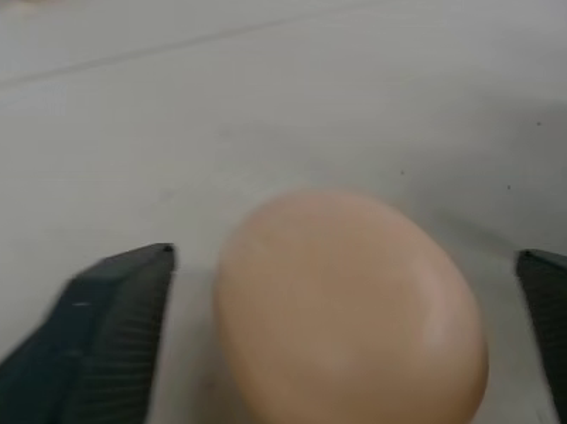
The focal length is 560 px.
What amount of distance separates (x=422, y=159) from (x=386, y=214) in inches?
2.23

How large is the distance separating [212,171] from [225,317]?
6.0 cm

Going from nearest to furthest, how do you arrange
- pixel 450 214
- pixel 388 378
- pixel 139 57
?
pixel 388 378
pixel 450 214
pixel 139 57

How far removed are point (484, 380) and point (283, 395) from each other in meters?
0.030

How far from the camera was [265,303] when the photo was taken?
0.084 m

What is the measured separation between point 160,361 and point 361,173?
0.231 ft

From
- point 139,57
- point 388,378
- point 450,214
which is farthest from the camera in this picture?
point 139,57

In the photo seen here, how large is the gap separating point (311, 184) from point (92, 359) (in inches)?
3.20

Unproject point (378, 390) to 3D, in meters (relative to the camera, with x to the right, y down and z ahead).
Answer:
(0.013, 0.024, 0.074)

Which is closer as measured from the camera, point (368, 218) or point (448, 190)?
point (368, 218)

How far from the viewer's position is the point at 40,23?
0.193m

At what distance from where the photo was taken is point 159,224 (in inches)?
5.00

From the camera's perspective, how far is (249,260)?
3.55 inches

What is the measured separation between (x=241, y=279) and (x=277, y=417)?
0.073 ft

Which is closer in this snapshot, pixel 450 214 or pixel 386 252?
pixel 386 252

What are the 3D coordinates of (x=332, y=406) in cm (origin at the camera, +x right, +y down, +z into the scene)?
(0.7, 2.7, 7.5)

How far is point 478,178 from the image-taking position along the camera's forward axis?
0.142 meters

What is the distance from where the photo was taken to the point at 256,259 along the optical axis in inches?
3.53

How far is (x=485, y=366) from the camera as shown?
80 millimetres

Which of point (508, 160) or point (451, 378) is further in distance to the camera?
point (508, 160)

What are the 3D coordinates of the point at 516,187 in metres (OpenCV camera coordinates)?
(0.059, -0.006, 0.140)

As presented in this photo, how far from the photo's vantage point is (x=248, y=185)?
0.138 meters

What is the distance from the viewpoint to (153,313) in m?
0.093
